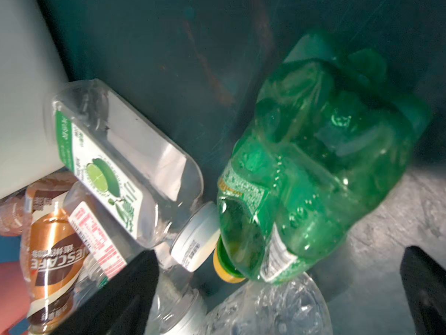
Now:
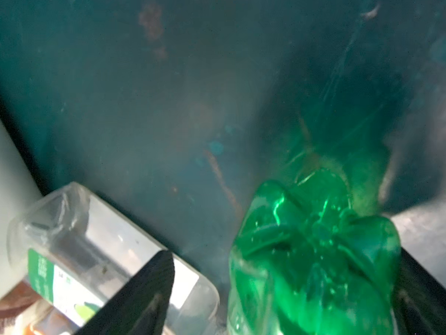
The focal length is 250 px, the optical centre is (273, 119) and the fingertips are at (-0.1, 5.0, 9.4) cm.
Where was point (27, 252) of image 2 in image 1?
[55, 114]
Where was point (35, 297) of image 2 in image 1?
[68, 187]
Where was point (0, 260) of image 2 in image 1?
[39, 134]
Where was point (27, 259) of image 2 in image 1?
[55, 122]
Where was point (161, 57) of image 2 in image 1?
out of view
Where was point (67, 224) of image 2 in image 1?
[91, 116]
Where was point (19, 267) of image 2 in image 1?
[53, 141]
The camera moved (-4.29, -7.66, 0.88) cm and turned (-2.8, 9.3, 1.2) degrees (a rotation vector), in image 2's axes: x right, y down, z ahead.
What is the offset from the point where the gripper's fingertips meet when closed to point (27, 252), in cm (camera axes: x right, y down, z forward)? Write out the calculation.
Same point in image 1: (55, 114)
Lens distortion: small
Corrected for the turn = (55, 114) rotated by (2.8, -9.3, -1.2) degrees = (-30, 106)
Shift in y = 106 - 252 = -146 px
Pixels from centre = 106 - 119 = -13 px
Depth = (focal length * move down - pixels from centre * move ahead) / shift = (250 * (-7.66) - (-13) * 0.88) / (-146) = (-1915 - (-11.44)) / (-146) = -1903.56 / (-146) = 13.0 cm
Right of the camera ~ -12.8 cm
Down from the camera ~ 6.5 cm
Offset = (right, down, depth) - fingertips = (-12.8, 6.5, 13.0) - (-0.1, 5.0, 9.4) = (-12.7, 1.5, 3.6) cm
Between the fingers? no
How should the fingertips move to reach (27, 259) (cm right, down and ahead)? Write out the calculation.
Same point in image 1: (55, 122)
Lens distortion: small
Corrected for the turn = (55, 122) rotated by (2.8, -9.3, -1.2) degrees = (-29, 115)
Shift in y = 115 - 259 = -144 px
Pixels from centre = 115 - 119 = -4 px
Depth = (focal length * move down - pixels from centre * move ahead) / shift = (250 * (-7.66) - (-4) * 0.88) / (-144) = (-1915 - (-3.52)) / (-144) = -1911.48 / (-144) = 13.3 cm
Right of the camera ~ -13.1 cm
Down from the camera ~ 7.0 cm
Offset = (right, down, depth) - fingertips = (-13.1, 7.0, 13.3) - (-0.1, 5.0, 9.4) = (-13.0, 2.0, 3.9) cm
Between the fingers? no
